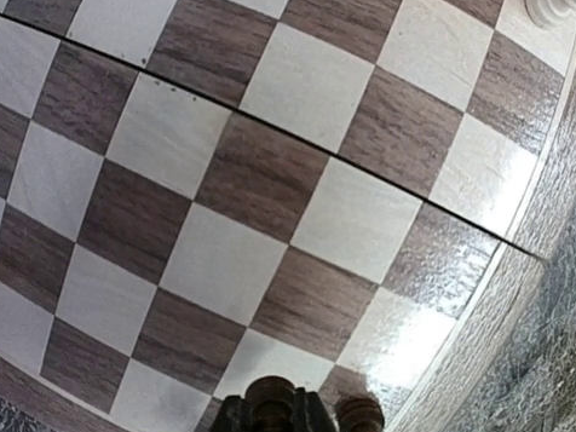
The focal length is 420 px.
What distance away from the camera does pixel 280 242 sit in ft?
0.40

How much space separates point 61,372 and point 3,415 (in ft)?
0.28

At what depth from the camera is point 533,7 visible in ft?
0.35

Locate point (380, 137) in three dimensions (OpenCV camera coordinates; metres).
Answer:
(0.027, -0.022, 0.116)

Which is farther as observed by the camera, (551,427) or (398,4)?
(551,427)

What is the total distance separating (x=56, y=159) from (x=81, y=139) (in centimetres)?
1.1

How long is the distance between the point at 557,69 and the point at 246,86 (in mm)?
102

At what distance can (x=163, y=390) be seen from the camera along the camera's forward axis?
0.13 metres

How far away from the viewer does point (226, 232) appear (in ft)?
0.40

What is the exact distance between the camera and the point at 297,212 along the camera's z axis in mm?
120

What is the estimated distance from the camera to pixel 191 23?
0.360ft

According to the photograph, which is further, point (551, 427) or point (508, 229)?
point (551, 427)

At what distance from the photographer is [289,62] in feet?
0.37

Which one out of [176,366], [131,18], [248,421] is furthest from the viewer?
[176,366]

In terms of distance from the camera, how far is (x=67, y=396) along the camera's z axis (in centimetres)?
13.2

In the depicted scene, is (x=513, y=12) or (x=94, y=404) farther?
(x=94, y=404)

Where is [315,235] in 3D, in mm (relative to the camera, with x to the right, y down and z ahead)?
(8, 6, 121)

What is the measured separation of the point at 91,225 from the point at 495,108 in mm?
131

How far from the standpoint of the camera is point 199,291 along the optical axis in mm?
124

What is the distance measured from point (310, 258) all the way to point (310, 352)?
0.104ft

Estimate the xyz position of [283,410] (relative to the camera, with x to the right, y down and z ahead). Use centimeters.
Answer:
(-0.1, 4.6, 9.1)

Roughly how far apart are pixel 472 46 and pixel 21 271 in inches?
6.54

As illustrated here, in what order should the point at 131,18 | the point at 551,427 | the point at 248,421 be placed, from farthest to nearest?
the point at 551,427 > the point at 131,18 > the point at 248,421
